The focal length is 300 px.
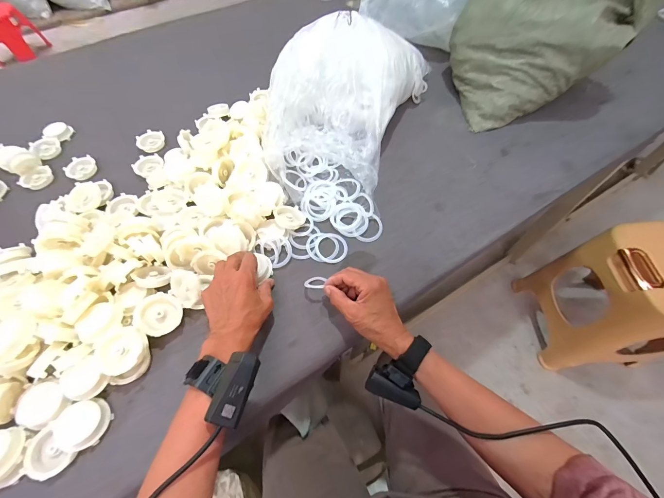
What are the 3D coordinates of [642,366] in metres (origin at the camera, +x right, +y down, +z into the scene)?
(1.092, 0.412, 1.043)

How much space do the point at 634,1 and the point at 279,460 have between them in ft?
3.585

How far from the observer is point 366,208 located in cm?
55.8

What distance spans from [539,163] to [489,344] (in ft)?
2.529

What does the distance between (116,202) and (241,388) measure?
18.87 inches

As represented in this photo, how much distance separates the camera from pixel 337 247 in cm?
52.5

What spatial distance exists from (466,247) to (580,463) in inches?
12.33

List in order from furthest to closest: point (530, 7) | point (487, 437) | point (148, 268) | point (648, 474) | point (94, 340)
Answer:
point (648, 474), point (530, 7), point (148, 268), point (94, 340), point (487, 437)

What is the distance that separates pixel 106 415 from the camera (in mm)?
387

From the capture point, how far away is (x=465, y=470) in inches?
18.28

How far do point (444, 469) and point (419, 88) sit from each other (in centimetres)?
77.8

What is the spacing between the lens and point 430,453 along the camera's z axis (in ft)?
1.625

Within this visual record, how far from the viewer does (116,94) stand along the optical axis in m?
1.204

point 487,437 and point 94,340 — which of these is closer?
point 487,437

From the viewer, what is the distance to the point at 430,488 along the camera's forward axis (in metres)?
0.449

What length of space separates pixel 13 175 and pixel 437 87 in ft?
3.227

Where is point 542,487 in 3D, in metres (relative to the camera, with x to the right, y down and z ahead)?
(0.219, 0.248, 0.309)

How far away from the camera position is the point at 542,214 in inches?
45.05

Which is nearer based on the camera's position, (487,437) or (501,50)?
(487,437)

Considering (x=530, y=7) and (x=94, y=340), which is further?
(x=530, y=7)

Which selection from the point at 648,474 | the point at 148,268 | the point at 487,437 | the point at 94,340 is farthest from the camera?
the point at 648,474

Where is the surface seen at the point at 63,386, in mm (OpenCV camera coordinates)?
(-346, 178, 384)

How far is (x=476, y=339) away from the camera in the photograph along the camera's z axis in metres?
1.156
